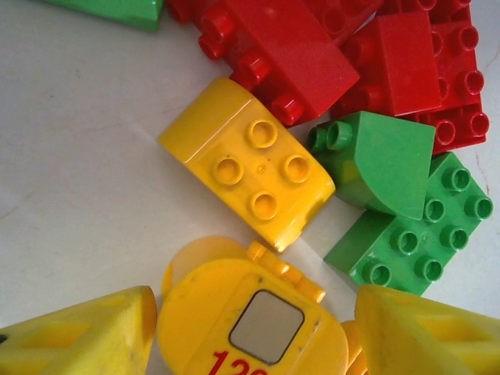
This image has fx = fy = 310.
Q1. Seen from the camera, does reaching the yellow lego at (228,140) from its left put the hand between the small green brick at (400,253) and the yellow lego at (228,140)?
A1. no

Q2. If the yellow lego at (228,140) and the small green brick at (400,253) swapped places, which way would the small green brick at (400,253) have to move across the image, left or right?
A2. left

